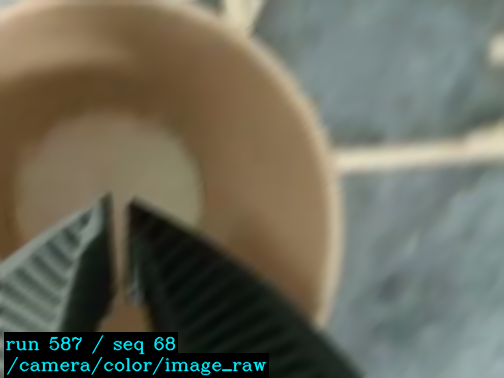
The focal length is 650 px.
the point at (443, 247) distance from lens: 225 millimeters
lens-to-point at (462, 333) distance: 247 millimeters
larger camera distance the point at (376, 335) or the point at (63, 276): the point at (376, 335)
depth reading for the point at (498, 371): 260 millimeters
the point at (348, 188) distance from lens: 209 millimeters
